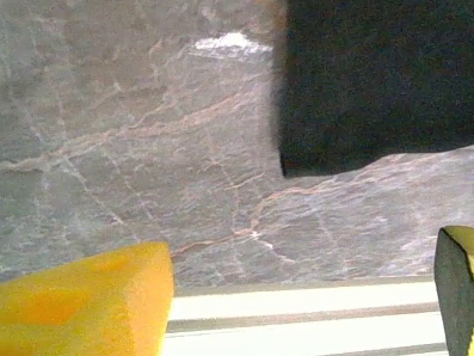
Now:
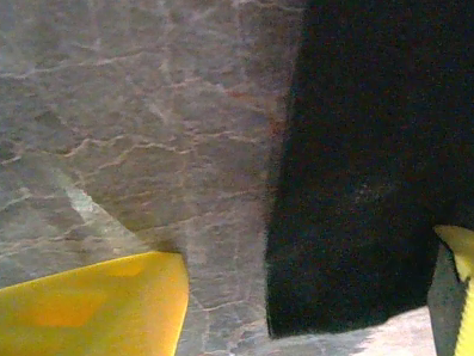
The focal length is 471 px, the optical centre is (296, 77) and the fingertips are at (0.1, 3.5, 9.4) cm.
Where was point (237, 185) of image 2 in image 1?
[255, 69]
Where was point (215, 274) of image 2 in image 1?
[241, 150]
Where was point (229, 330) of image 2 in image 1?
[253, 206]
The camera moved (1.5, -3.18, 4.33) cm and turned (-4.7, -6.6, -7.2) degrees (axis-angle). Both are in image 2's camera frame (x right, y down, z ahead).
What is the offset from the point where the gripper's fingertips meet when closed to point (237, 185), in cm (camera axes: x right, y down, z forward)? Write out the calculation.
Same point in image 1: (255, 69)
Lens distortion: small
Corrected for the turn = (255, 69) rotated by (4.7, 6.6, 7.2) degrees = (313, 29)
Parallax in y = 29 − 185 = -156 px
Pixels from centre = 29 − 77 = -48 px
Depth = (focal length × move down − pixels from centre × move ahead) ÷ parallax = (471 × (-3.18) − (-48) × 4.33) ÷ (-156) = (-1497.78 − (-207.84)) ÷ (-156) = -1289.94 ÷ (-156) = 8.3 cm
Right of the camera = (x − centre x) × depth ÷ focal length = (237 − 296) × 8.3 ÷ 471 = -1.0 cm
Down from the camera = (y − centre y) × depth ÷ focal length = (185 − 77) × 8.3 ÷ 471 = 1.9 cm
Offset = (right, down, depth) − fingertips = (-1.0, 1.9, 8.3) − (0.1, 3.5, 9.4) = (-1.1, -1.6, -1.1) cm
If I closed now, would that point be between the fingertips? no
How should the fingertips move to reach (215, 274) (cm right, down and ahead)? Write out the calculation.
Same point in image 1: (241, 150)
Lens distortion: small
Corrected for the turn = (241, 150) rotated by (4.7, 6.6, 7.2) degrees = (289, 107)
Parallax in y = 107 − 274 = -167 px
Pixels from centre = 107 − 77 = 30 px
Depth = (focal length × move down − pixels from centre × move ahead) ÷ parallax = (471 × (-3.18) − 30 × 4.33) ÷ (-167) = (-1497.78 − 129.9) ÷ (-167) = -1627.68 ÷ (-167) = 9.7 cm
Right of the camera = (x − centre x) × depth ÷ focal length = (215 − 296) × 9.7 ÷ 471 = -1.7 cm
Down from the camera = (y − centre y) × depth ÷ focal length = (274 − 77) × 9.7 ÷ 471 = 4.1 cm
Offset = (right, down, depth) − fingertips = (-1.7, 4.1, 9.7) − (0.1, 3.5, 9.4) = (-1.8, 0.6, 0.3) cm
If I closed now, would that point be between the fingertips? yes
